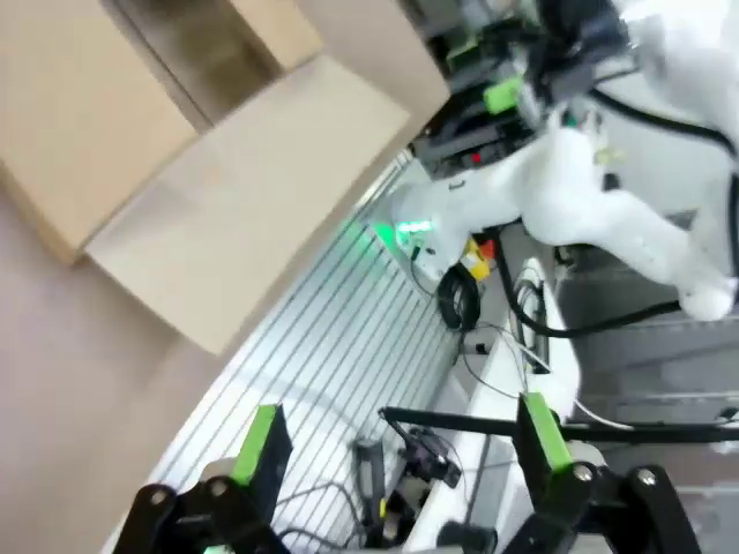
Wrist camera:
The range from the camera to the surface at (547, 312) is 123.2 centimeters.
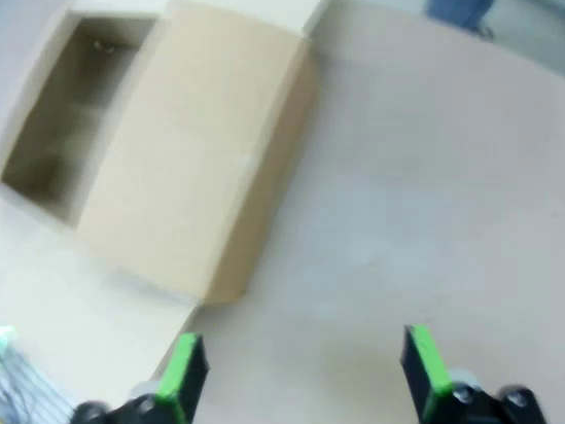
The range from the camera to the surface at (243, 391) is 36.8 centimeters.
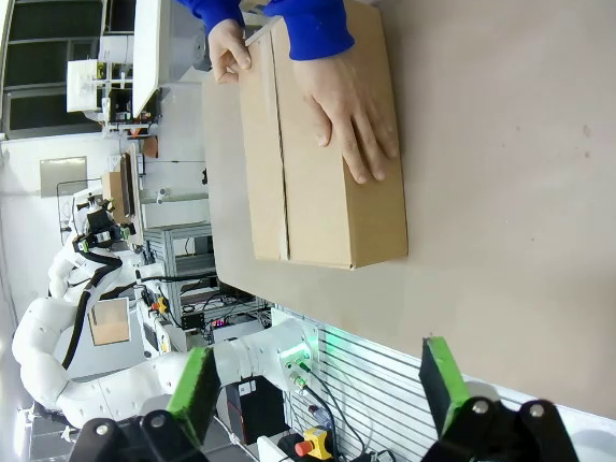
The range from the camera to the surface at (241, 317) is 259.4 centimeters.
